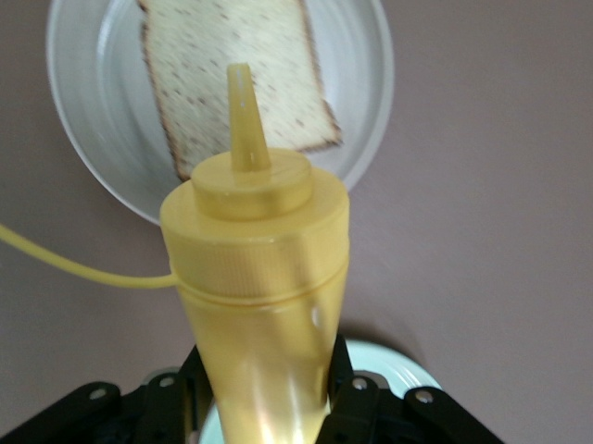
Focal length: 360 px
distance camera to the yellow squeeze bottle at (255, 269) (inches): 3.6
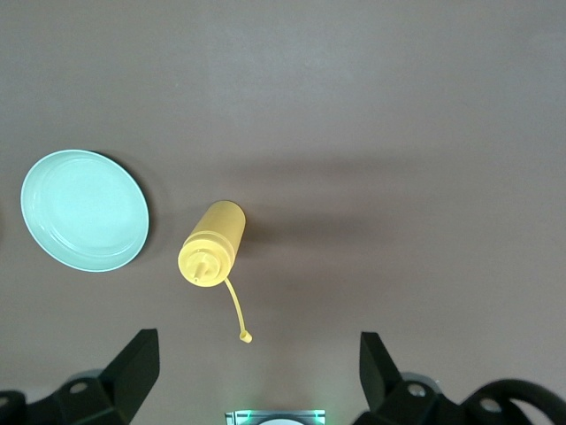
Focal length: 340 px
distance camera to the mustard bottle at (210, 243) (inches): 15.1
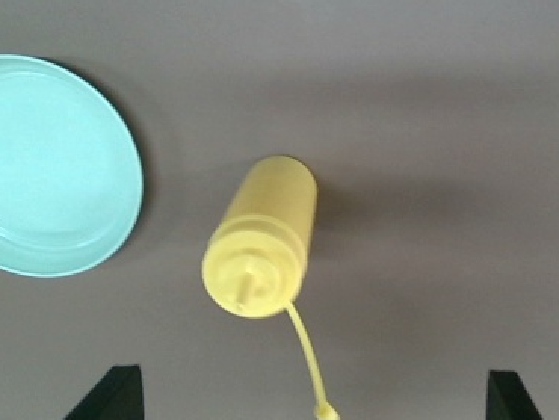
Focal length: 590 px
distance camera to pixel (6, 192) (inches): 22.1
